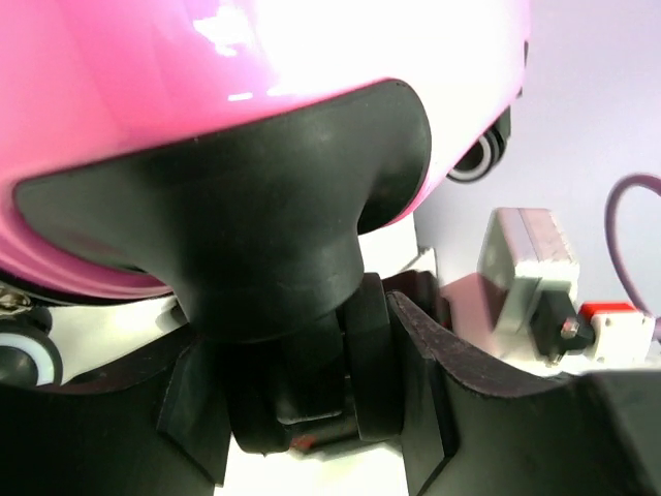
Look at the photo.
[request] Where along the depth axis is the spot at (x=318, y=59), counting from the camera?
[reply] around 65 millimetres
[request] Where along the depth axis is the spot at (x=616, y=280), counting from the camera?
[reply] around 609 millimetres
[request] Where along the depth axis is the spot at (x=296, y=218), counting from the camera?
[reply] around 78 millimetres
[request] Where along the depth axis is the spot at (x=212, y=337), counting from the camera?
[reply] around 91 millimetres
